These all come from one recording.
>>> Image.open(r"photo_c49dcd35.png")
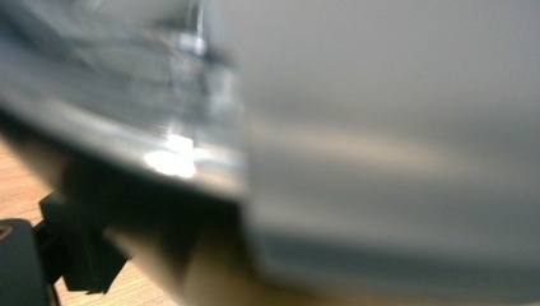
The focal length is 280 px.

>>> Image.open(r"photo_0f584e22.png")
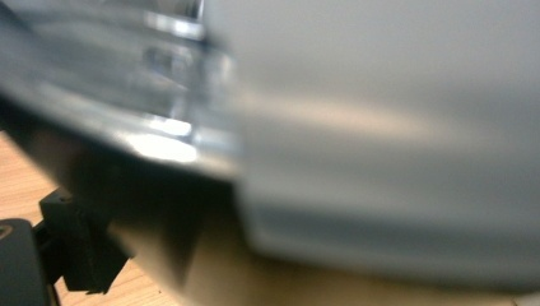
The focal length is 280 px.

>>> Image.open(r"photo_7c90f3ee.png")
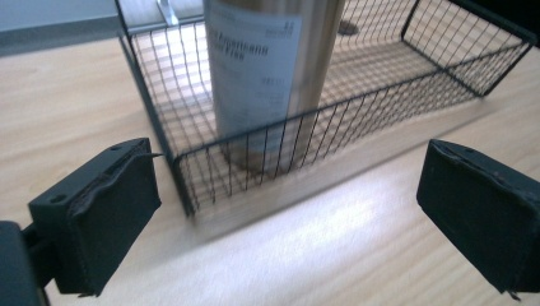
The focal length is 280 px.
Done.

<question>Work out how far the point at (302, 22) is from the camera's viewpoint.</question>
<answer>5.7 in</answer>
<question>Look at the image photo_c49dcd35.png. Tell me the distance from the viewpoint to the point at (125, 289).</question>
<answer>6.5 in</answer>
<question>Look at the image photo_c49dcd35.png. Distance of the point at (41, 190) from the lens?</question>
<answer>8.0 in</answer>
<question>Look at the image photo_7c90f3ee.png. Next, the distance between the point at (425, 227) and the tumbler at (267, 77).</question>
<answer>6.9 in</answer>
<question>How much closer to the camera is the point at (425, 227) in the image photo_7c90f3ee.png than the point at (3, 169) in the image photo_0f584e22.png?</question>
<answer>4.0 in</answer>
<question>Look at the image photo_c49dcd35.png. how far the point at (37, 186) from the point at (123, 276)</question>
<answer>4.1 in</answer>
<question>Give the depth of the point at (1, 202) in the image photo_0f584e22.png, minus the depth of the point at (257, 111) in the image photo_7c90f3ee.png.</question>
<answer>4.2 in</answer>
